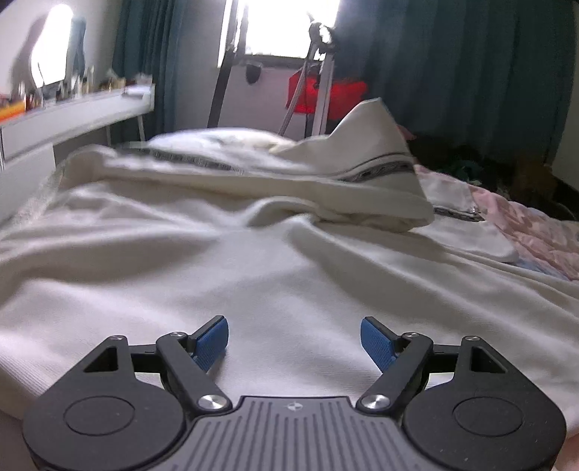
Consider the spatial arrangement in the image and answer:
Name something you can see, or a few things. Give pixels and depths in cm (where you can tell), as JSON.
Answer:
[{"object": "peak", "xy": [371, 143], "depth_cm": 35.3}, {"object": "white dressing table", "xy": [68, 113]}, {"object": "metal stand", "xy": [323, 83], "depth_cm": 98.6}]

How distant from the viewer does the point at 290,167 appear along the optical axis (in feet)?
1.282

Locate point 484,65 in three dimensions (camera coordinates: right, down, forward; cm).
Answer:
(112.8, -102.8, 108.9)

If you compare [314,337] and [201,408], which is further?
[314,337]

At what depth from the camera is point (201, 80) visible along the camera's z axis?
1.554 meters

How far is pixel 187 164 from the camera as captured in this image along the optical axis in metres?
0.350

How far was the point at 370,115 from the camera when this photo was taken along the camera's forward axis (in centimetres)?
36.3

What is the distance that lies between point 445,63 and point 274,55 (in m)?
1.027

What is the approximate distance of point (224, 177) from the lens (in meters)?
0.318

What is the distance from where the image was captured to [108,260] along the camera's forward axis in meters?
0.184

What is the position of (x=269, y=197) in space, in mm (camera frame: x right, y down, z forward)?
(-24, -44, 324)

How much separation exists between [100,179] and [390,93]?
150.1 centimetres

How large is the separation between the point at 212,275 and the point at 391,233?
0.706ft

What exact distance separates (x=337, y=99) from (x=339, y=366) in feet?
3.977

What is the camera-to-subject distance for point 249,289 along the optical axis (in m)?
0.198

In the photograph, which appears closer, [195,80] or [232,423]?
[232,423]

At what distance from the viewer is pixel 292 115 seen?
109.9cm

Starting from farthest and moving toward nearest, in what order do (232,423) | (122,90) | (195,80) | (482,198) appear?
1. (195,80)
2. (122,90)
3. (482,198)
4. (232,423)
